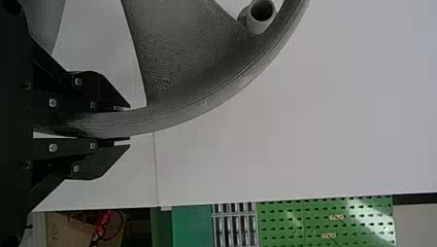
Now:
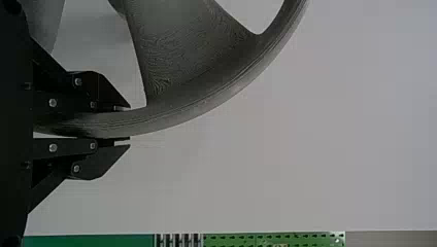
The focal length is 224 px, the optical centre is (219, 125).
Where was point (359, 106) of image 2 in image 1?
[418, 94]
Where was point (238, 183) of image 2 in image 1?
[327, 159]
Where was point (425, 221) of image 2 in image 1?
out of view
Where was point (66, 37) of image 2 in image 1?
hidden
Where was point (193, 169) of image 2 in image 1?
[292, 150]
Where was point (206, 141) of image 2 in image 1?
[301, 129]
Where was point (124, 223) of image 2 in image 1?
[244, 194]
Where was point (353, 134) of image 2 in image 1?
[415, 116]
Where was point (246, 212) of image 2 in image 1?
[335, 181]
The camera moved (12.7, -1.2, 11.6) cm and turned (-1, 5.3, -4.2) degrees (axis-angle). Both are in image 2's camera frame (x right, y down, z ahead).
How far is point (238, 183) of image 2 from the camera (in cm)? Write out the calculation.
Same point in image 1: (327, 159)
Lens distortion: small
With the camera's turn undone = (327, 159) rotated by (1, -5.3, 4.2) degrees = (300, 161)
Disparity in x = 300 - 238 = 62 px
Pixels from centre = 300 - 219 = 81 px
Depth = (focal length * move right - pixels from centre * move ahead) / disparity = (224 * 12.7 - 81 * 11.6) / 62 = (2844.8 - 939.6) / 62 = 1905.2 / 62 = 30.7 cm
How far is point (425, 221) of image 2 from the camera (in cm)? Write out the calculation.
Same point in image 1: out of view, so can't triangulate
Depth: about 31.6 cm
